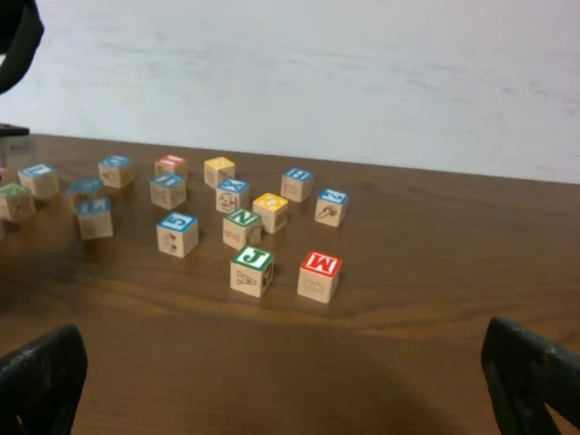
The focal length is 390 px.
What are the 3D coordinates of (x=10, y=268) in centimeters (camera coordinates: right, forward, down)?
(-25.5, 34.7, 4.7)

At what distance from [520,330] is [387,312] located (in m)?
0.270

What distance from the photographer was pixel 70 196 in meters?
0.413

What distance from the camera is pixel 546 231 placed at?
1.625ft

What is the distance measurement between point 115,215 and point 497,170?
22.06 inches

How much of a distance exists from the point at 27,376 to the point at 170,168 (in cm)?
44.2

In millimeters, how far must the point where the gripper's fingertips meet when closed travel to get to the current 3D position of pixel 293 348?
220

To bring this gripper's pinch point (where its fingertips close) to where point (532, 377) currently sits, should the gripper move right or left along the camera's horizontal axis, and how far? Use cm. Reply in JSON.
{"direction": "right", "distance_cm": 5.2}

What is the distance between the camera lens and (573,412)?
0.230 ft

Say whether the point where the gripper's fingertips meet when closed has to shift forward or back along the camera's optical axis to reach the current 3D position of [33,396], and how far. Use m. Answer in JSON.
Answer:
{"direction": "back", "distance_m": 0.023}

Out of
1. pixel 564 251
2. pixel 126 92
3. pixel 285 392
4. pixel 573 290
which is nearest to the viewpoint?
pixel 285 392

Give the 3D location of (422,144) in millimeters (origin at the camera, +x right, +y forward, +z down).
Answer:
(202, 607, -112)

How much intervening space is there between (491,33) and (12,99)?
70.4 cm

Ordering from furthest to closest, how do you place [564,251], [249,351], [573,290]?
[564,251] → [573,290] → [249,351]

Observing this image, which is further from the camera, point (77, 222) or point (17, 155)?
point (77, 222)

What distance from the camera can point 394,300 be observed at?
36.1 centimetres

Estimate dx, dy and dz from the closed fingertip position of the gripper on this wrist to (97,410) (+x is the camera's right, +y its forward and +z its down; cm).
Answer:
(-12.0, 15.2, 8.9)

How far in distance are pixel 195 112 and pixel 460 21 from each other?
1.277 ft

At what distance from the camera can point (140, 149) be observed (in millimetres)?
597

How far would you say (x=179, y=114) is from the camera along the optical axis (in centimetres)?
59.5

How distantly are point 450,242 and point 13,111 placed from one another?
667 mm

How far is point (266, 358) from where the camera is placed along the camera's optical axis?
29.4 cm

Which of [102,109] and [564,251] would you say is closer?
[564,251]

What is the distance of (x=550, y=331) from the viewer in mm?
347

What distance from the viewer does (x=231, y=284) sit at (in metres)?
0.356

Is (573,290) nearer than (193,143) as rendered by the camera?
Yes

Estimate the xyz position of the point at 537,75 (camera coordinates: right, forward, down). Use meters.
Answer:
(0.342, 0.549, -0.197)
